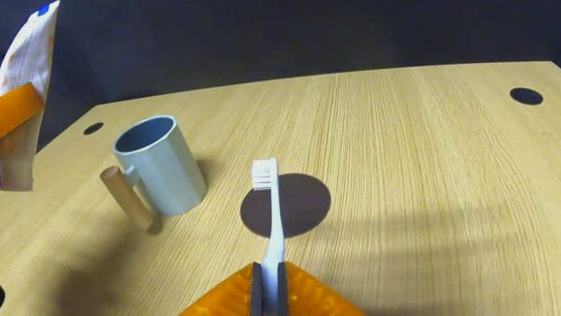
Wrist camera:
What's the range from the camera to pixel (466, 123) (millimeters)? Around 331 millimeters.
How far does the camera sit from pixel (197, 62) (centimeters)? Around 60.2 centimeters.
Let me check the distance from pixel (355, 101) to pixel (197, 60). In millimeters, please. Around 349 millimeters.
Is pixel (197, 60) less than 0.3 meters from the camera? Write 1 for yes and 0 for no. 0
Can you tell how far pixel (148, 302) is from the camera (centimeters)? Around 22.7 centimeters.
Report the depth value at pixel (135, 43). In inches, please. Around 23.4 inches.
